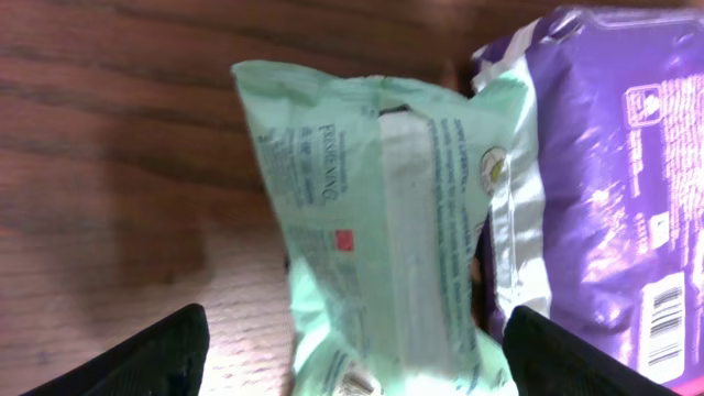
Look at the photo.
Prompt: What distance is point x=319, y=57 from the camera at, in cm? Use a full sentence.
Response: Point x=319, y=57 lies at roughly 11.7 cm from the camera.

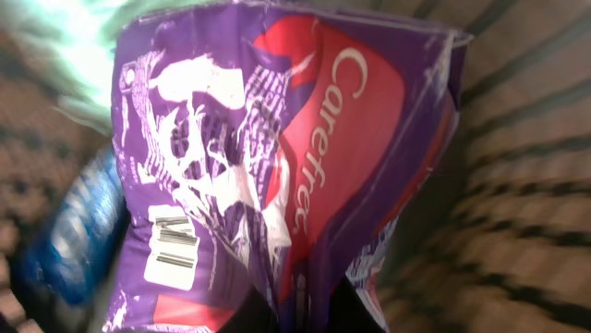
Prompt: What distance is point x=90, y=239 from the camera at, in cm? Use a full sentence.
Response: Point x=90, y=239 lies at roughly 22.9 cm from the camera.

